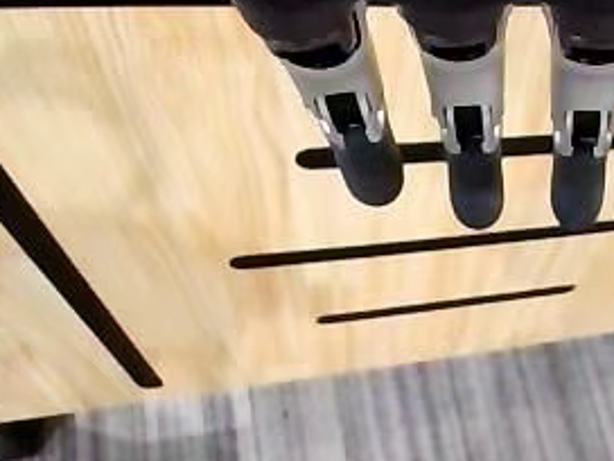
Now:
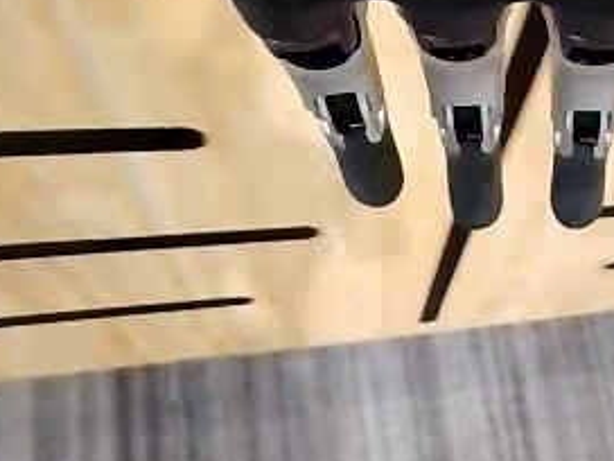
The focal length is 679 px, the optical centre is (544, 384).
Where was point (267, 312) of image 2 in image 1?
[585, 296]
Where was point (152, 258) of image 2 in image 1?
[557, 245]
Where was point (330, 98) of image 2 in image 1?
on the gripper
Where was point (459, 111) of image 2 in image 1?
on the gripper
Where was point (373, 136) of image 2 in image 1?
on the gripper
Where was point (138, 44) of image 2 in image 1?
out of view
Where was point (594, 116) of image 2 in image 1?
on the gripper
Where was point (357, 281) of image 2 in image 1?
out of view
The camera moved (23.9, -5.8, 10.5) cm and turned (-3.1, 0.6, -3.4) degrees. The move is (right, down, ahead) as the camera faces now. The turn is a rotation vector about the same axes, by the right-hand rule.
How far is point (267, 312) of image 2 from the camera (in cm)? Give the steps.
In image 1: (585, 296)
Lens distortion: small
Without the rotation = (585, 296) rotated by (3.1, -0.6, 3.4) degrees = (584, 261)
Disparity in x = 584 - 267 = 317 px
Pixels from centre = 584 - 544 = 40 px
Depth = (focal length * move right - pixels from centre * move ahead) / disparity = (679 * 23.9 - 40 * 10.5) / 317 = (16228.1 - 420) / 317 = 15808.1 / 317 = 49.9 cm
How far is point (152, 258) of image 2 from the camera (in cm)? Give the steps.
In image 1: (557, 245)
Lens distortion: small
Without the rotation = (557, 245) rotated by (3.1, -0.6, 3.4) degrees = (559, 207)
Disparity in x = 559 - 152 = 407 px
Pixels from centre = 559 - 544 = 15 px
Depth = (focal length * move right - pixels from centre * move ahead) / disparity = (679 * 23.9 - 15 * 10.5) / 407 = (16228.1 - 157.5) / 407 = 16070.6 / 407 = 39.5 cm
